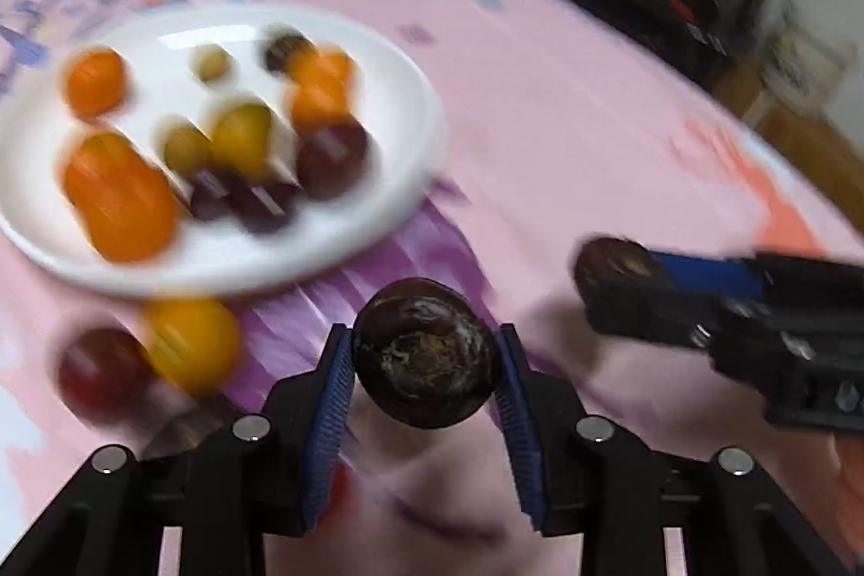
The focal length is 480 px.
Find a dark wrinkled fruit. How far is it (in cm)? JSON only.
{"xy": [425, 356], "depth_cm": 10.4}
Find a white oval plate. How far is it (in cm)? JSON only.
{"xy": [31, 135], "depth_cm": 20.3}
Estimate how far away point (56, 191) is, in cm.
19.4
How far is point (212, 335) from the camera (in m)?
0.145
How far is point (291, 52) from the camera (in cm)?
29.0
